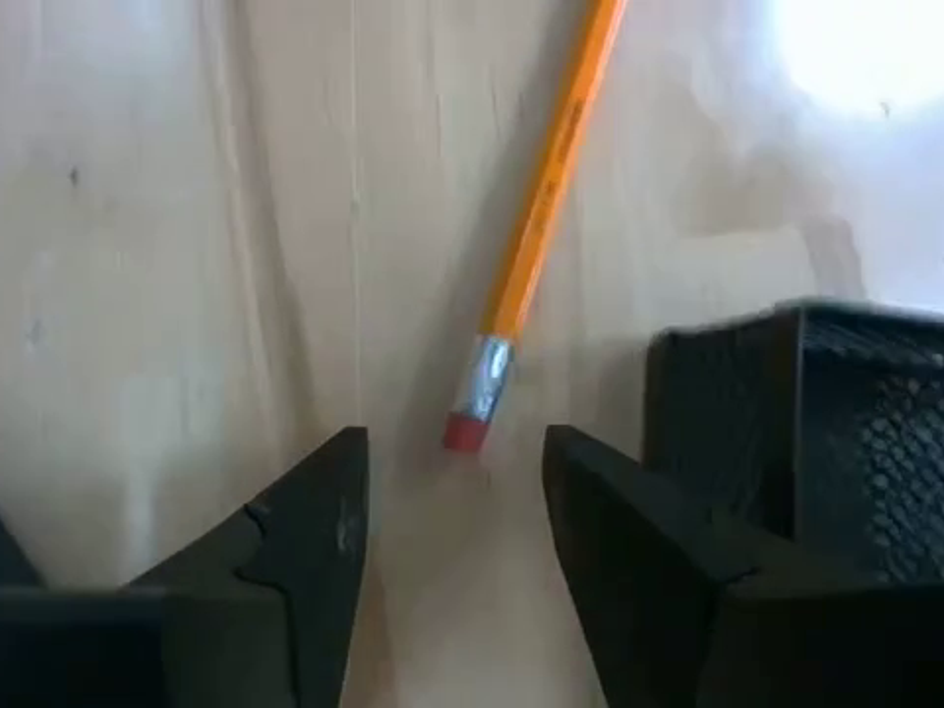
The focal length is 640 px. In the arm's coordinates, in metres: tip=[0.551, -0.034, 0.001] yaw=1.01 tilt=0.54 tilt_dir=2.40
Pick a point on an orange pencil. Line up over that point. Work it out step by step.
Orange pencil: pixel (533, 233)
Spot straight below the gripper: (469, 464)
Error right in the picture ≈ 0.011 m
Error up in the picture ≈ 0.041 m
Picture right, in the arm's axes = (cos(yaw), sin(yaw)) = (cos(1.01), sin(1.01)) = (0.532, 0.847)
Picture up, in the arm's axes = (-sin(yaw), cos(yaw)) = (-0.847, 0.532)
Move = error right × picture right + error up × picture up = 0.011 × (0.532, 0.847) + 0.041 × (-0.847, 0.532) = (-0.029, 0.031) m
Goal = tip + move = (0.551, -0.034) + (-0.029, 0.031) = (0.522, -0.003) m
Distance to move = √((-0.029)² + 0.031²) = 0.042 m
Lined up before moving (within 0.02 m)? 0.042 ≥ 0.02, so no
